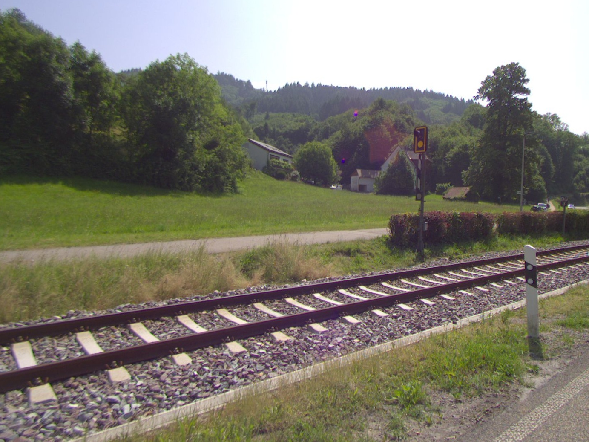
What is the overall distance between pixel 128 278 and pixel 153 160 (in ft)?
142

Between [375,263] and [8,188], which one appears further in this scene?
[8,188]

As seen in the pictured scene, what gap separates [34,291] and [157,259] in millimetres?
2433

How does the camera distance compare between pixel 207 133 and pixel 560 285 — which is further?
pixel 207 133

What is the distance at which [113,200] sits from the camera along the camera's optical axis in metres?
37.5

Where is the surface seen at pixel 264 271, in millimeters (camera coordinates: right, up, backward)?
(-711, -1181, -10503)

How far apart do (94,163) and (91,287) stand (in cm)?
4101

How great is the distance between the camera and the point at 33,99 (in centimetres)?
4207

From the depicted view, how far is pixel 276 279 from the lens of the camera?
10148mm

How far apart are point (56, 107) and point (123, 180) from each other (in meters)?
8.85

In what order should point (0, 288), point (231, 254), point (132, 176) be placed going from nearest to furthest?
point (0, 288) < point (231, 254) < point (132, 176)

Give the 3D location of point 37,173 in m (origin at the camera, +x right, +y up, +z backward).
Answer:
(-23.72, 4.26, -41.08)

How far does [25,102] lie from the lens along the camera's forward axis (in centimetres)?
4281

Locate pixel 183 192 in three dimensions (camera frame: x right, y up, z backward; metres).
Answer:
(-12.35, 3.12, -48.46)

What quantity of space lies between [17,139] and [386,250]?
40877 millimetres

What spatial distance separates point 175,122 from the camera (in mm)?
47776

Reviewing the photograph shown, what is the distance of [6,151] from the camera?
3993 cm

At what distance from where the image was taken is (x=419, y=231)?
15119mm

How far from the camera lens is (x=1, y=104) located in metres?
42.8

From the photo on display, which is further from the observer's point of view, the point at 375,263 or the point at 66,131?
the point at 66,131

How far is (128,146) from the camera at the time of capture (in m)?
50.0

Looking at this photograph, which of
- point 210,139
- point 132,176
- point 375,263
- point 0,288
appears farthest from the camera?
point 210,139

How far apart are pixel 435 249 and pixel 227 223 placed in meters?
10.3
